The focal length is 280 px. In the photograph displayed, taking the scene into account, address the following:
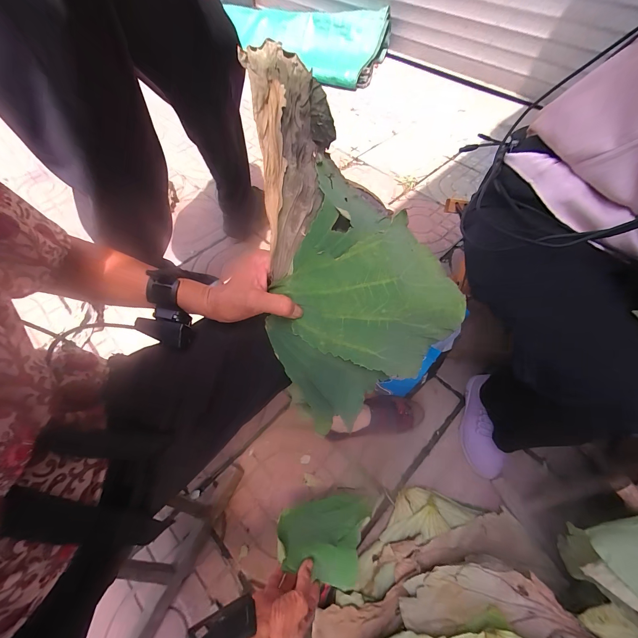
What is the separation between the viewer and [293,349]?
34.5 cm

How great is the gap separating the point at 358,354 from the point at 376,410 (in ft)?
1.276

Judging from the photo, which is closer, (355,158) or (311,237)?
(311,237)

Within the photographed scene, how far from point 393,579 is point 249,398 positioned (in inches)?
18.40

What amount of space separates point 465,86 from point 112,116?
68.09 inches

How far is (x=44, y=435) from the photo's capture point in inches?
9.72

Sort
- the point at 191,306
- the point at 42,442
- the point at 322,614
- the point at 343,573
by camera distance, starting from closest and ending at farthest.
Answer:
the point at 42,442 → the point at 191,306 → the point at 343,573 → the point at 322,614

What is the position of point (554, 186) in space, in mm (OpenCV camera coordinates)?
(352, -198, 425)

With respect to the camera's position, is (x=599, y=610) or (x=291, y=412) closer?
(x=599, y=610)

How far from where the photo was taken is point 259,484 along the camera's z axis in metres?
0.633

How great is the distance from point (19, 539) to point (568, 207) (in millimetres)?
718

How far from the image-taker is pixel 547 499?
0.551m

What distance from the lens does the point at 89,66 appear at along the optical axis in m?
0.349

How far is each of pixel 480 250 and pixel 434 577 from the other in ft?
1.943

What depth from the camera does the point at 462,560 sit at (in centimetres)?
51.1

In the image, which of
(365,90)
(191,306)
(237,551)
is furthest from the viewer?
(365,90)

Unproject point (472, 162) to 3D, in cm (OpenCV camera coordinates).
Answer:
(69.0, -70.7, 127.7)

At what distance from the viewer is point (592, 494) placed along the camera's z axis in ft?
1.662

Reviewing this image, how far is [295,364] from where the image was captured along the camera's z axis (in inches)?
13.95

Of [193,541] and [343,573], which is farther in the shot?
[193,541]

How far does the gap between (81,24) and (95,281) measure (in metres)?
0.293

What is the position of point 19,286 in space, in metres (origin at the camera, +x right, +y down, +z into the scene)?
(-0.287, -0.031, 0.271)

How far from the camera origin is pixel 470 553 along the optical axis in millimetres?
515
